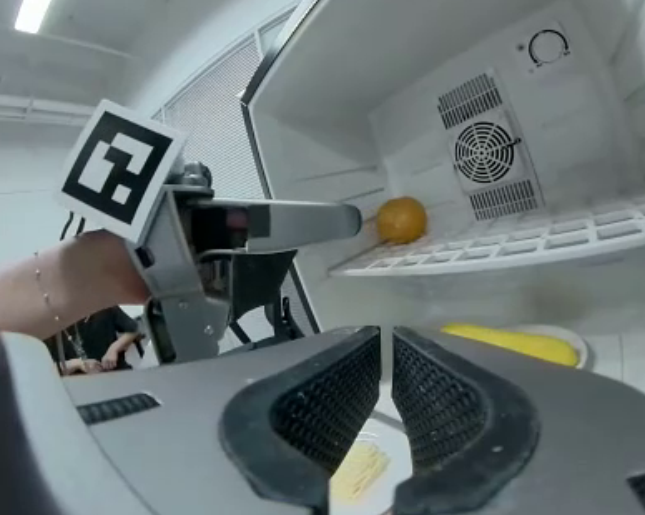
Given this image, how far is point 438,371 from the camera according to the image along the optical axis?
0.076 metres

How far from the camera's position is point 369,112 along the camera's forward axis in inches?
13.98

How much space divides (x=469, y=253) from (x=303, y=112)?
271mm

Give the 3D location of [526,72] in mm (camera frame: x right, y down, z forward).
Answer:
(221, -205, 171)

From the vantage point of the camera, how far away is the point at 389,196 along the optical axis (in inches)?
15.56

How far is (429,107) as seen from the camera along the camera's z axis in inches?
11.29

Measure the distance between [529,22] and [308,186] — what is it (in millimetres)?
345

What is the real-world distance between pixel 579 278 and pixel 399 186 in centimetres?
29.4

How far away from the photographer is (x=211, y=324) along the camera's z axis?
0.162 m

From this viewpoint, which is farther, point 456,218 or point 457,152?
point 456,218

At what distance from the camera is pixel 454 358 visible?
77 millimetres

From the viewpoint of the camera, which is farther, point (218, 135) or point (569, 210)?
point (218, 135)

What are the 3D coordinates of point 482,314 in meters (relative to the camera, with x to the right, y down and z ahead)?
(0.242, 0.099, 0.342)

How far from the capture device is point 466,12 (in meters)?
0.143

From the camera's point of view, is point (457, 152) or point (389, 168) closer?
point (457, 152)

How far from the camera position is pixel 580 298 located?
21.2cm

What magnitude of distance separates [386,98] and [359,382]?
1.225ft

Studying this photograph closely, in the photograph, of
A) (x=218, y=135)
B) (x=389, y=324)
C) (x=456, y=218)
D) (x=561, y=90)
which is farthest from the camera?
(x=218, y=135)

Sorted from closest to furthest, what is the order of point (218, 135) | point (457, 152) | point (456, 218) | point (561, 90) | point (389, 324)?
point (561, 90) → point (457, 152) → point (456, 218) → point (389, 324) → point (218, 135)

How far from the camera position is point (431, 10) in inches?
5.68

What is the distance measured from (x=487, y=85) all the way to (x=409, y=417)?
1.115ft

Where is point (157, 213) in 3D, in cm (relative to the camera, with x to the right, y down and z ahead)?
(-8.9, -2.0, 12.9)

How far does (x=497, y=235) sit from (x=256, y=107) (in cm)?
31.3
